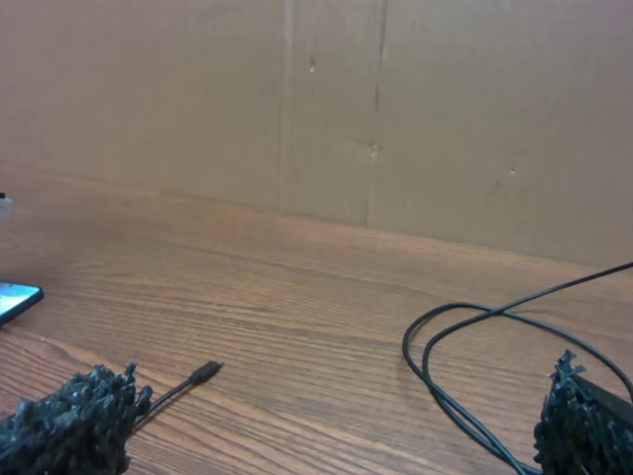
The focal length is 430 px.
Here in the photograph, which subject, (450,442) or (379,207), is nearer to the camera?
(450,442)

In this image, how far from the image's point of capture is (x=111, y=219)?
0.667 meters

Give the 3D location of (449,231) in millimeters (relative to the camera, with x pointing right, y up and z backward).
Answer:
(195, 9, -619)

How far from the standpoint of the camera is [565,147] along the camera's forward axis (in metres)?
0.525

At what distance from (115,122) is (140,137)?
0.188 ft

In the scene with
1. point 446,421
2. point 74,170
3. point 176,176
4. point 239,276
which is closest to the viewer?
point 446,421

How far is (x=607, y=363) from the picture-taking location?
1.242 feet

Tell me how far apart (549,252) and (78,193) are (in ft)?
2.524

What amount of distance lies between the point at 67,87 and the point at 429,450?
83.7 centimetres

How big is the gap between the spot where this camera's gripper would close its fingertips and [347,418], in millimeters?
252

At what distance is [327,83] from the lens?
2.014 feet

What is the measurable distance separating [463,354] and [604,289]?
244mm

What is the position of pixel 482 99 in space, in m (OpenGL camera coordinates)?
(0.217, 0.180, -0.545)

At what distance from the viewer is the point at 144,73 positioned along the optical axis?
72.2 centimetres

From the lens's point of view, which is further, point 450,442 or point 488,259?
point 488,259

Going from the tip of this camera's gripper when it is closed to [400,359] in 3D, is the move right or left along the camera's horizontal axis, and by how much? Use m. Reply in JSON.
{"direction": "right", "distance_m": 0.071}

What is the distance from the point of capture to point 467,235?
2.001 ft

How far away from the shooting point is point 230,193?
2.425 ft

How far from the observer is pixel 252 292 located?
487 millimetres

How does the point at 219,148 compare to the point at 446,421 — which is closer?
the point at 446,421

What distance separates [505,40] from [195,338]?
0.495 metres

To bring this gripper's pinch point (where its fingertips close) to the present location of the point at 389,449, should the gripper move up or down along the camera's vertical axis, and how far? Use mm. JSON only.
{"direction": "down", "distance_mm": 115}

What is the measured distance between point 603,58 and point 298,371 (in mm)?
492

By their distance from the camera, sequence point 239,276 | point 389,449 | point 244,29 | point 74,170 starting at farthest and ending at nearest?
point 74,170 > point 244,29 > point 239,276 > point 389,449

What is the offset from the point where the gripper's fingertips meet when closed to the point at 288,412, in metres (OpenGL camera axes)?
(-0.027, -0.100, -0.235)

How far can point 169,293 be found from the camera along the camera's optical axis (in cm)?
48.2

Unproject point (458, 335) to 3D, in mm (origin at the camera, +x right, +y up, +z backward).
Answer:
(141, -97, -417)
